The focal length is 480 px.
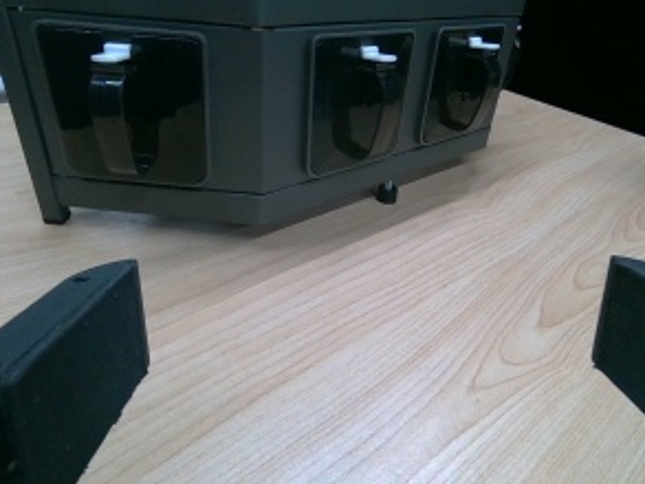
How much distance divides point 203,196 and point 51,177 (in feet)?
0.330

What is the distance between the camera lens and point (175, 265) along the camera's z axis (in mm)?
309

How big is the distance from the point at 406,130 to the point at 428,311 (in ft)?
0.512

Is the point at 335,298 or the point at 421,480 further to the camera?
the point at 335,298

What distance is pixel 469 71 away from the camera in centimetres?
37.2

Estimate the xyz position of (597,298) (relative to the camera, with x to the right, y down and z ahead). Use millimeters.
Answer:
(187, 38, 324)

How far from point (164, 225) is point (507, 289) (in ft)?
0.806

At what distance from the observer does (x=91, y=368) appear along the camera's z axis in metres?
0.075

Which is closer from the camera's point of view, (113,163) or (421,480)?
(421,480)

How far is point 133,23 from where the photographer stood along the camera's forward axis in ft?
0.860

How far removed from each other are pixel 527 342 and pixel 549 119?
493mm

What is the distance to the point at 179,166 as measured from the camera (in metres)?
0.301

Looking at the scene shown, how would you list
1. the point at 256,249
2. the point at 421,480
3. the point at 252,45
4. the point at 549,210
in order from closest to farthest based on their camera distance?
the point at 421,480 < the point at 252,45 < the point at 256,249 < the point at 549,210

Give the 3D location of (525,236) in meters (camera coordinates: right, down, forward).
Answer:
(0.162, -0.004, 0.383)

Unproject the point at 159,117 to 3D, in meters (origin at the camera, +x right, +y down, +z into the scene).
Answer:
(-0.097, -0.074, 0.284)

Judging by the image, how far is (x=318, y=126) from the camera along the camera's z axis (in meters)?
0.316

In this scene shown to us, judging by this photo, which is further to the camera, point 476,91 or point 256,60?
point 476,91

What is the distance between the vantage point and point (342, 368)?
0.817 ft

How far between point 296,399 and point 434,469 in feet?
0.228

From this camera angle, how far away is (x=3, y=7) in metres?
0.259

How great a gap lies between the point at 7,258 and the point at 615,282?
329 mm

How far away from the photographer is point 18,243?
1.025 feet

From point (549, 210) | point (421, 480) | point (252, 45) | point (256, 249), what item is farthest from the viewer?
point (549, 210)
